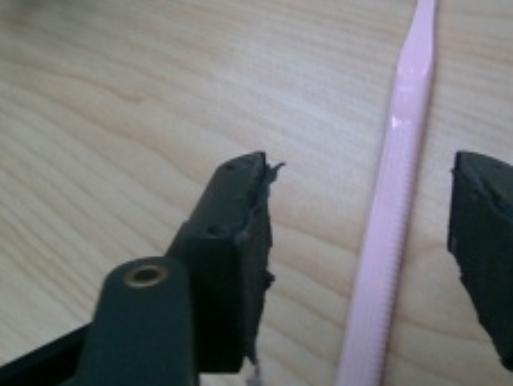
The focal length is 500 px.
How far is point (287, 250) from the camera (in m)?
0.165
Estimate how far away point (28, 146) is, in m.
0.218
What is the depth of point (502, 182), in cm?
8.7
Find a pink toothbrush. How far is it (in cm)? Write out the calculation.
Pixel: (398, 189)
Edge pixels: (382, 146), (418, 152)
Span in the image = sqrt((418 - 382)^2 + (152 - 146)^2) = 36 px
Physical span ≈ 1.2 cm
Distance = focal length * physical span / span in the image = 500 * 1.2 / 36 = 16.7 cm
